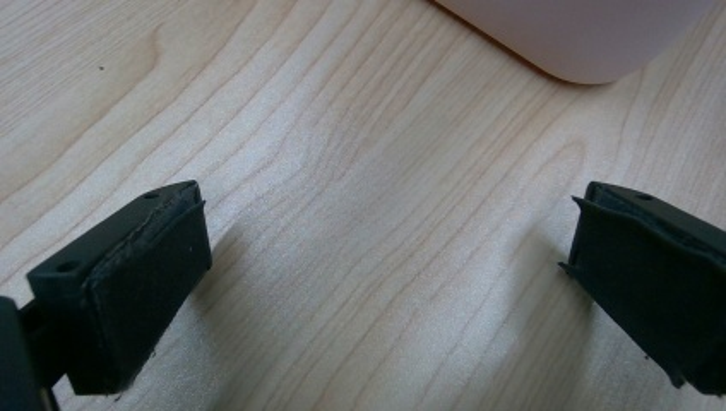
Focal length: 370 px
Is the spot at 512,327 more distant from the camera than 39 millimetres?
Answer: Yes
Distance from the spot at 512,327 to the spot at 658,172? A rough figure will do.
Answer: Around 66 millimetres
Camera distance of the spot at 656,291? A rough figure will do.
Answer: Around 66 millimetres
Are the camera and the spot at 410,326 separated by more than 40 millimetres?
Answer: Yes
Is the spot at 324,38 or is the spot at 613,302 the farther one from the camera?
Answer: The spot at 324,38
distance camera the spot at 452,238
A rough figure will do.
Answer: Around 99 millimetres
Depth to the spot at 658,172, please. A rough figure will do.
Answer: Around 107 millimetres
